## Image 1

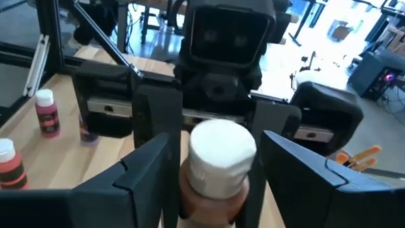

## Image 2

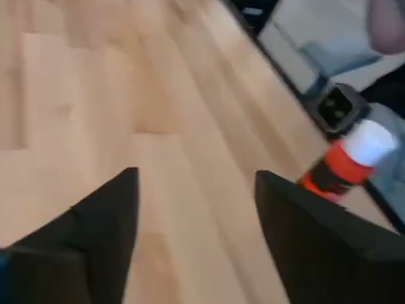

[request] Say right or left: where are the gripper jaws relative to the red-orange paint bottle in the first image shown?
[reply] Right.
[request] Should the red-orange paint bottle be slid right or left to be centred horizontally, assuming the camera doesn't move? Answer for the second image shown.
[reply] Left.
